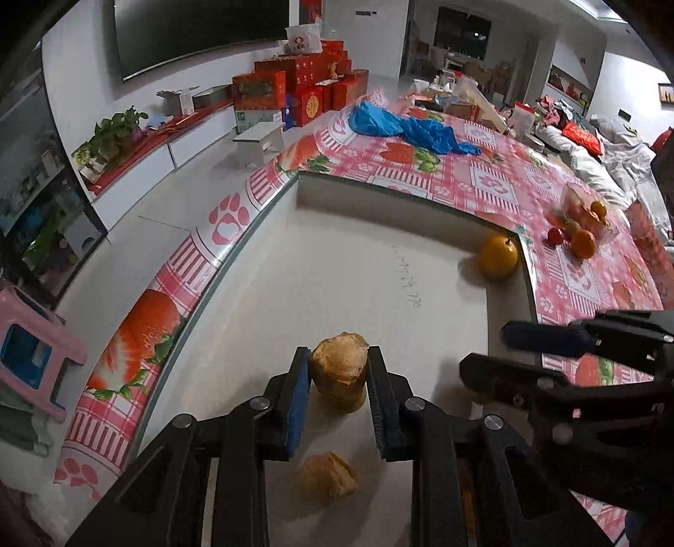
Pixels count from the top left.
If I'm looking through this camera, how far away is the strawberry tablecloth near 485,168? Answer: The strawberry tablecloth near 485,168 sits about 0.334 metres away.
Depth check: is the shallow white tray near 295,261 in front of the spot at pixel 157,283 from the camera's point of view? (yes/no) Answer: No
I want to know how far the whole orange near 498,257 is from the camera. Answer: Depth: 0.181 metres.
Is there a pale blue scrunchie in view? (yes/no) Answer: No
